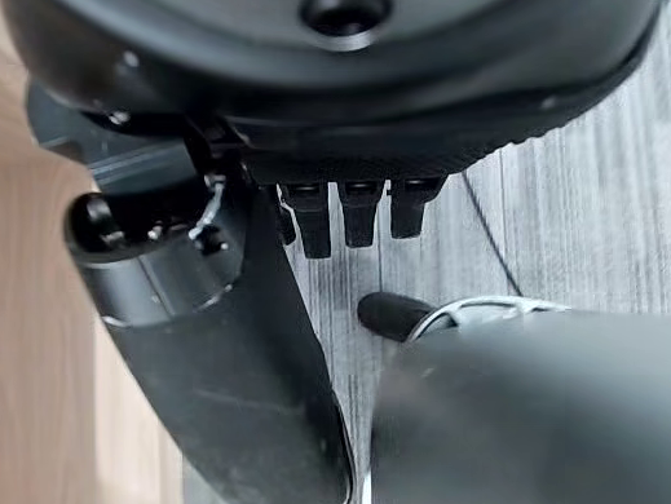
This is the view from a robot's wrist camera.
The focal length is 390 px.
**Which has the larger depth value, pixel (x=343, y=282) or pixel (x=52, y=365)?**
pixel (x=343, y=282)

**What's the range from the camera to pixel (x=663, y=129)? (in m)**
0.582m

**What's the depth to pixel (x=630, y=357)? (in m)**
0.095m

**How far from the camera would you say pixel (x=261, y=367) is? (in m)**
0.071m

